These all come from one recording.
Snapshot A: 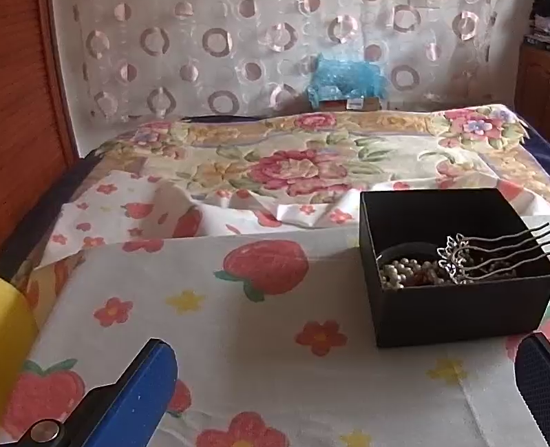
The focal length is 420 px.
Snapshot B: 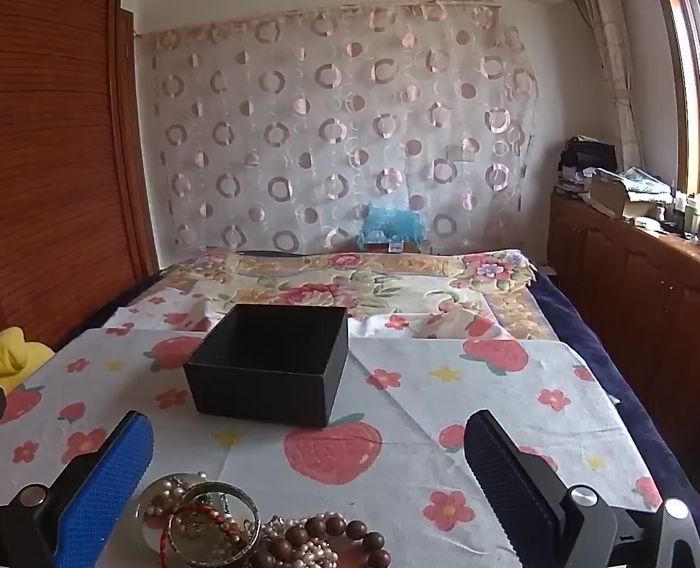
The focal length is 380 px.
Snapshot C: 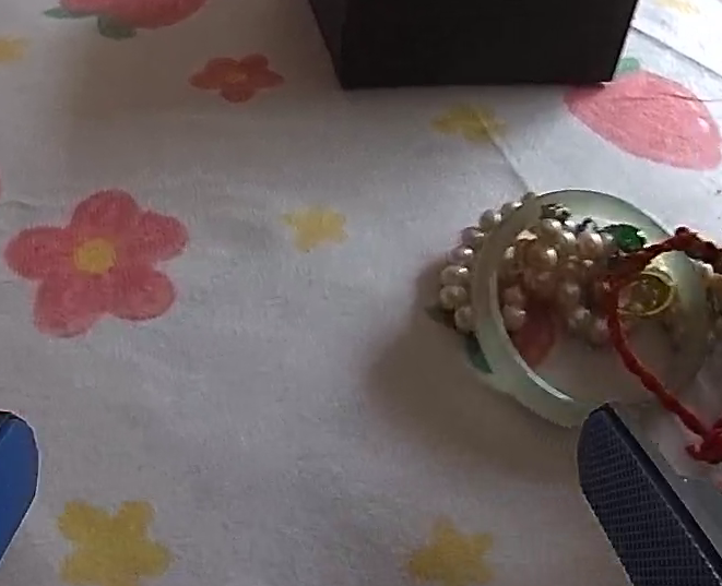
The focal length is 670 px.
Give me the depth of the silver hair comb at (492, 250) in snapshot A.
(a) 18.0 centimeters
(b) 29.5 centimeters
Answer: (b) 29.5 centimeters
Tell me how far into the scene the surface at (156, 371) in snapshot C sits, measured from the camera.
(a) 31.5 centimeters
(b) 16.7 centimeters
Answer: (b) 16.7 centimeters
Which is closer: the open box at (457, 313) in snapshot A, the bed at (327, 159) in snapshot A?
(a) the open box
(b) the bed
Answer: (a) the open box
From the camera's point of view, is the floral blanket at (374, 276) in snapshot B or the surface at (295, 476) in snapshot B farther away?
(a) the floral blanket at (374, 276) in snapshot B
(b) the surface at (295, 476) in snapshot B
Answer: (a) the floral blanket at (374, 276) in snapshot B
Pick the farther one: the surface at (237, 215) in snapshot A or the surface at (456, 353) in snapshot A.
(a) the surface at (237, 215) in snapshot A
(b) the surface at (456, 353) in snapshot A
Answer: (a) the surface at (237, 215) in snapshot A
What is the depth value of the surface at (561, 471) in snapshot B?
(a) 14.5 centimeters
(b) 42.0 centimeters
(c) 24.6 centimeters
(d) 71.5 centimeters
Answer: (c) 24.6 centimeters
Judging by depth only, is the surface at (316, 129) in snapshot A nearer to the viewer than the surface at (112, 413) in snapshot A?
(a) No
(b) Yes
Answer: (a) No
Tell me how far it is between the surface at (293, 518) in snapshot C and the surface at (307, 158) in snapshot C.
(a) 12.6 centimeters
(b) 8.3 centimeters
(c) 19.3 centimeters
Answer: (a) 12.6 centimeters
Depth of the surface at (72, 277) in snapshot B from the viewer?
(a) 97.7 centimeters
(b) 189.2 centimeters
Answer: (a) 97.7 centimeters
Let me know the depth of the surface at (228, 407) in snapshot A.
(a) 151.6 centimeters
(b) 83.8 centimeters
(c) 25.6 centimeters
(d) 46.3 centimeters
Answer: (c) 25.6 centimeters
